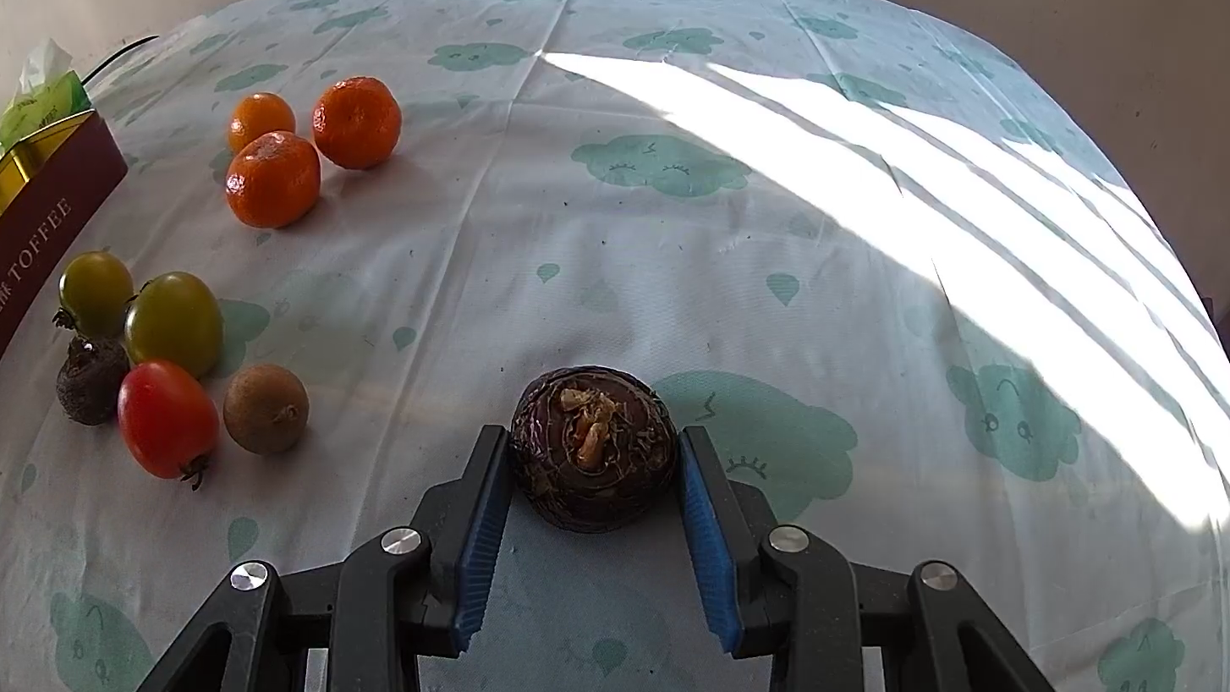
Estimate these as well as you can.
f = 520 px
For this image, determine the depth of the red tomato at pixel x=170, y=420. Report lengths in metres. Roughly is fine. Roughly 0.10 metres
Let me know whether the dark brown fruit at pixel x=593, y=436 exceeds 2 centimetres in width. Yes
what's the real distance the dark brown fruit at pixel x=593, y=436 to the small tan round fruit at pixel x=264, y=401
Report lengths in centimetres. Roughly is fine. Roughly 8 centimetres
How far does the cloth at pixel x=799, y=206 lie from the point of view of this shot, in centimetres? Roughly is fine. Roughly 19 centimetres
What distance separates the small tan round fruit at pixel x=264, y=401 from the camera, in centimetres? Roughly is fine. Roughly 11 centimetres
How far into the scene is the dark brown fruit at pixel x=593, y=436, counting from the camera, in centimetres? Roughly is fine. Roughly 10 centimetres
